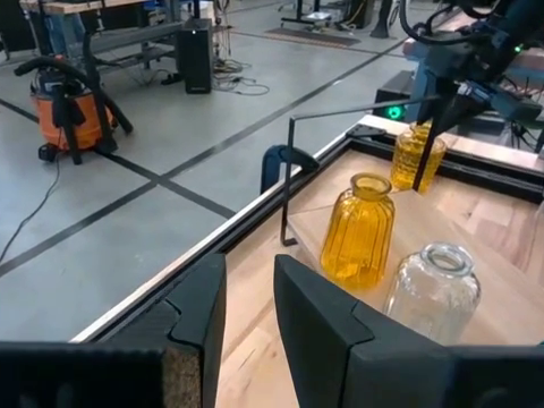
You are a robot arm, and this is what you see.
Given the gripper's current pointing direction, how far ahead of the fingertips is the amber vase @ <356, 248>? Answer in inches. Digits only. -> 8.8
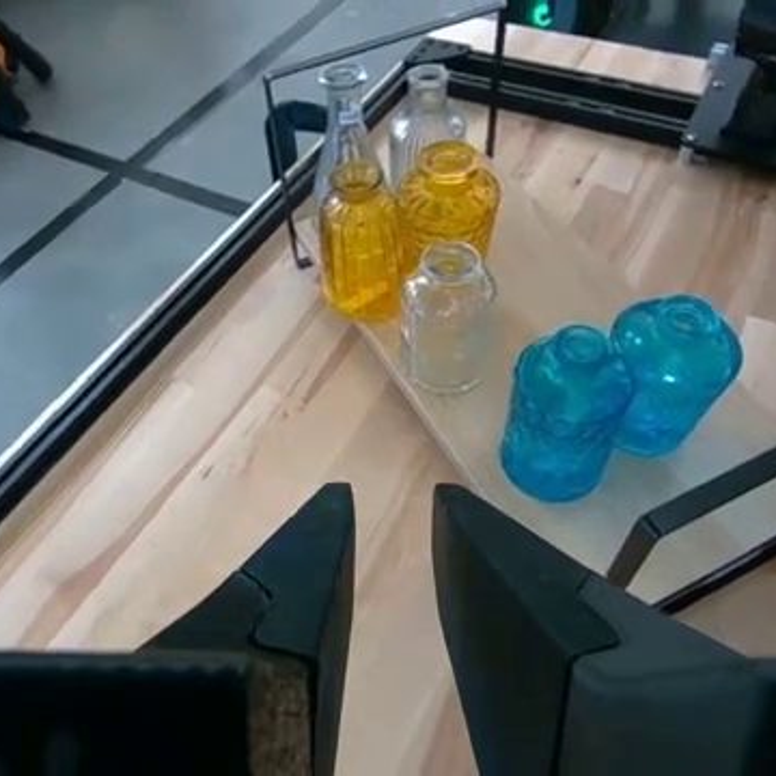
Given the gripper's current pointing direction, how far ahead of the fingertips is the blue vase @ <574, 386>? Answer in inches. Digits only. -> 9.4
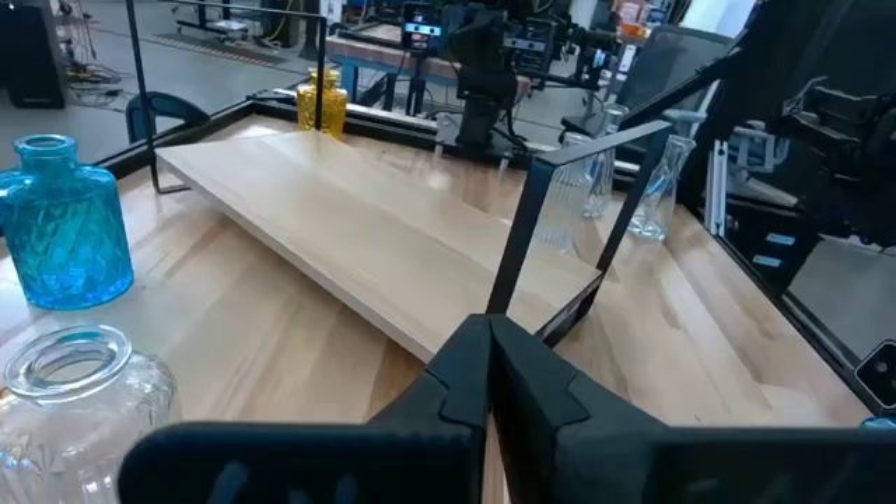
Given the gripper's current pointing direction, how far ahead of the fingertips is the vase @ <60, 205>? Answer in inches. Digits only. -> 6.8
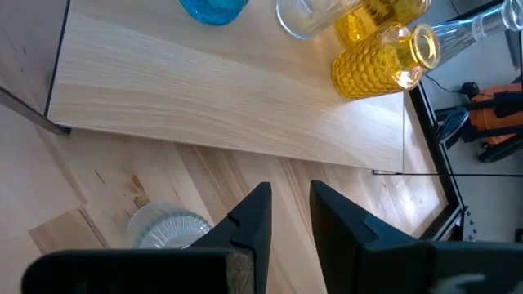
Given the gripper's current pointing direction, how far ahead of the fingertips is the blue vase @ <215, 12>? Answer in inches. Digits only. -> 6.5
